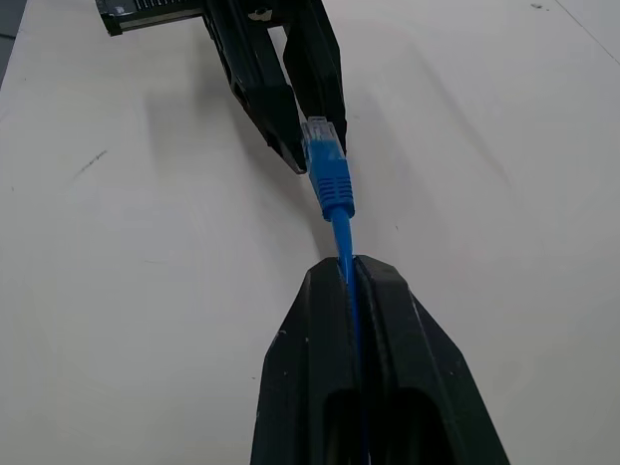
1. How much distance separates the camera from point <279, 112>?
Approximately 13.9 centimeters.
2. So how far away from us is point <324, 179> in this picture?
Approximately 12.1 centimeters.
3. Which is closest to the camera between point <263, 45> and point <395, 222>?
Point <263, 45>.
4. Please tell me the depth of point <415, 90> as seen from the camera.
Approximately 23.2 centimeters.
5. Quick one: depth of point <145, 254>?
Approximately 16.7 centimeters.
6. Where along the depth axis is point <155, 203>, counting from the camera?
Approximately 18.0 centimeters.
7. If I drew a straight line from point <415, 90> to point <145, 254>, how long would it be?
Approximately 17.5 centimeters.
